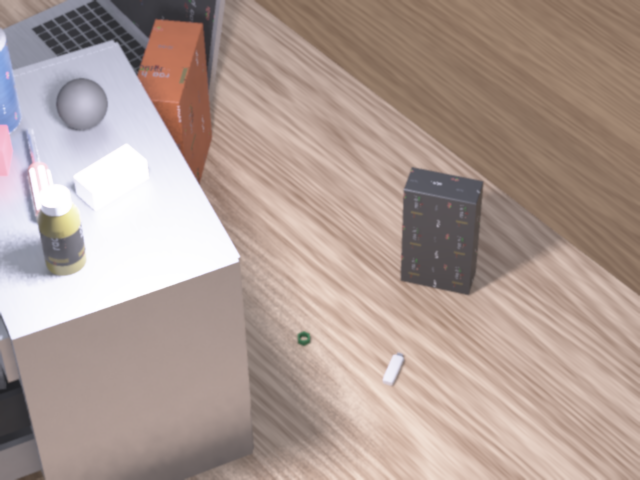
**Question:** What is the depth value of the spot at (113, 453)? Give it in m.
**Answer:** roughly 1.84 meters

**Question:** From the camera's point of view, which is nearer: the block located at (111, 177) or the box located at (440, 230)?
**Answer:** the block

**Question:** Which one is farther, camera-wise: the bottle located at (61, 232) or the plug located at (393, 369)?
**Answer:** the plug

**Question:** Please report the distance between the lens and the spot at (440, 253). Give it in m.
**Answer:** roughly 2.07 meters

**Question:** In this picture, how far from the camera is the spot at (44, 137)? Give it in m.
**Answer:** roughly 1.83 meters

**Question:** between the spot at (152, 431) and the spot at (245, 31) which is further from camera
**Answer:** the spot at (245, 31)

